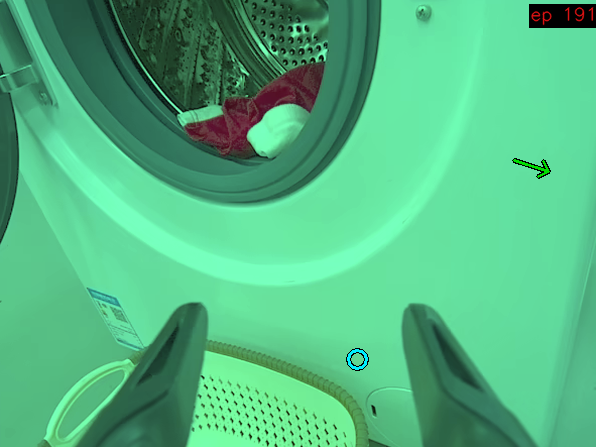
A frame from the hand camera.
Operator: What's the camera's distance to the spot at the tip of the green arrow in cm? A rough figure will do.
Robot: Around 29 cm.
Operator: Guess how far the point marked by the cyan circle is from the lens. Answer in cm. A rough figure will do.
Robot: Estimated at 47 cm.
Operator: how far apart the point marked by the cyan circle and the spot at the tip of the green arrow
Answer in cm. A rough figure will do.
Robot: The distance is about 25 cm.
